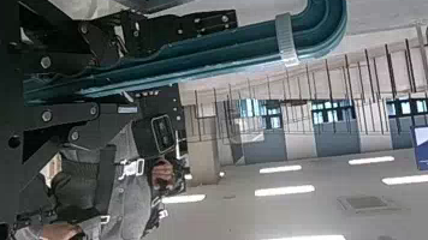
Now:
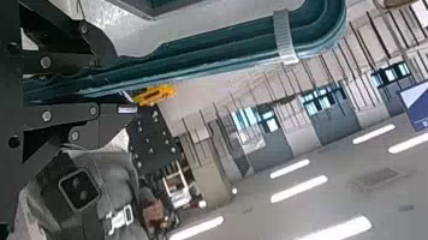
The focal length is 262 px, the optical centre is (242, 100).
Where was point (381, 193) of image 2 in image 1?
[364, 219]
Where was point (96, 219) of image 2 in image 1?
[112, 162]
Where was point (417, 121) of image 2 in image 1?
[423, 161]
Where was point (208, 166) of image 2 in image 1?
[204, 143]
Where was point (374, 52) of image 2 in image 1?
[399, 81]
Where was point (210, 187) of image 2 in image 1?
[201, 164]
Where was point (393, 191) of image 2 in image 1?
[377, 220]
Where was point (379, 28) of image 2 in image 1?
[413, 58]
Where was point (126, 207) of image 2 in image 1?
[140, 159]
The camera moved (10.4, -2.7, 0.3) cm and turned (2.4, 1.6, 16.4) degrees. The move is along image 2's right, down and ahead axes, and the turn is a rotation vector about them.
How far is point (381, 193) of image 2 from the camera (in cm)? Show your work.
In image 1: (364, 219)
Lens distortion: small
Without the rotation = (364, 219) rotated by (-2.4, -1.6, -16.4) degrees = (387, 192)
Disparity in x = 387 - 381 = 6 px, too small to triangulate
Estimated depth ≈ 371.2 cm
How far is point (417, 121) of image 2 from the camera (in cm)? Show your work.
In image 1: (423, 161)
Lens distortion: small
Without the rotation = (423, 161) rotated by (-2.4, -1.6, -16.4) degrees = (425, 119)
Disparity in x = 425 - 417 = 8 px, too small to triangulate
Estimated depth ≈ 339.7 cm
